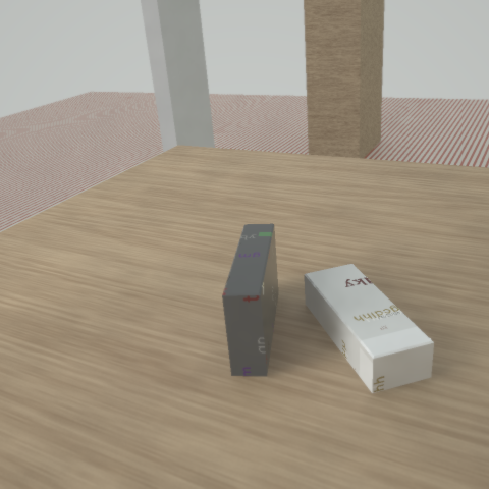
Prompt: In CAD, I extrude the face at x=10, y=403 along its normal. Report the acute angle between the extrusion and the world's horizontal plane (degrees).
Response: 90 deg

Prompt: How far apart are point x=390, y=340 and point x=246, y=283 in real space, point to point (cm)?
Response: 7.1 cm

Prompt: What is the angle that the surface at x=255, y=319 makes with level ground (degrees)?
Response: 90 deg

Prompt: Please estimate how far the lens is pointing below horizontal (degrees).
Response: 26 deg

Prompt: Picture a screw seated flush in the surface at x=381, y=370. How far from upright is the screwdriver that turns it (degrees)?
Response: 90 deg

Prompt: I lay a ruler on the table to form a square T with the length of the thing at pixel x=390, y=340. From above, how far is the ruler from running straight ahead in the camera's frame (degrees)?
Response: 74 deg

